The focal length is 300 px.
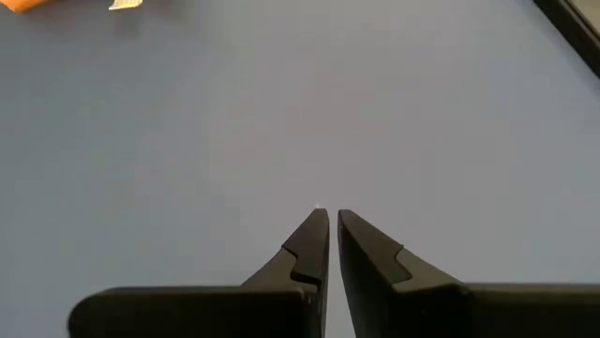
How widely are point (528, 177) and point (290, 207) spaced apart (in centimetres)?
24.7

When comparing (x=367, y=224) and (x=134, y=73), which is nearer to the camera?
(x=367, y=224)

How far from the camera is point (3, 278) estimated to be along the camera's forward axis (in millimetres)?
184

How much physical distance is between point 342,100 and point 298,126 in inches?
2.02

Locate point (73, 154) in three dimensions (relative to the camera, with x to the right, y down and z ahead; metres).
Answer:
(-0.161, -0.011, 0.213)

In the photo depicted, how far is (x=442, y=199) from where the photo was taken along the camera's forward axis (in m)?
0.27

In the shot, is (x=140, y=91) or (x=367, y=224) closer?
(x=367, y=224)

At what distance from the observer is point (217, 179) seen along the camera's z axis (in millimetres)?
233

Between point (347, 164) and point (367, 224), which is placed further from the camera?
point (347, 164)

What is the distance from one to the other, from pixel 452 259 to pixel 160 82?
0.28 metres

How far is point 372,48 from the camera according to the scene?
30.8 centimetres

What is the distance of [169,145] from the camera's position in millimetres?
232

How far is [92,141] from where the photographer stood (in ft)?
0.72

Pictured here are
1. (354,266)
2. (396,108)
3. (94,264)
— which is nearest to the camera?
(354,266)

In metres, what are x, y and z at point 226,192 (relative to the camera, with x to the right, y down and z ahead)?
(-0.057, 0.017, 0.232)

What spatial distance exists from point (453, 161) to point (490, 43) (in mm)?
171

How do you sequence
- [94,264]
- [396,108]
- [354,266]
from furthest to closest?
[396,108]
[94,264]
[354,266]

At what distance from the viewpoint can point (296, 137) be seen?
0.26 metres

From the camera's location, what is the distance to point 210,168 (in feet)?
0.77

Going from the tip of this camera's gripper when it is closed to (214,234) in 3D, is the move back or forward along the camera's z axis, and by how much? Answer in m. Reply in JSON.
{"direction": "forward", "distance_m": 0.112}

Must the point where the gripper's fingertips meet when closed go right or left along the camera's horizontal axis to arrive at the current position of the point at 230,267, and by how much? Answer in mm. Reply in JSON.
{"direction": "left", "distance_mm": 62}

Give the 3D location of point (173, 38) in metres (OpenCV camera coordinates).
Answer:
(-0.110, -0.113, 0.259)

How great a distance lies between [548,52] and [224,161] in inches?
16.36

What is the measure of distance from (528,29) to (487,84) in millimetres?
124

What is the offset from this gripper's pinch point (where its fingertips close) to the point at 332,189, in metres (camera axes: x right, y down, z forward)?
(0.015, -0.003, 0.144)

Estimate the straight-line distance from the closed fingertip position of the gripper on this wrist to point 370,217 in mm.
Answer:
151

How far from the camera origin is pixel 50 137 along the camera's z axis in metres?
0.21
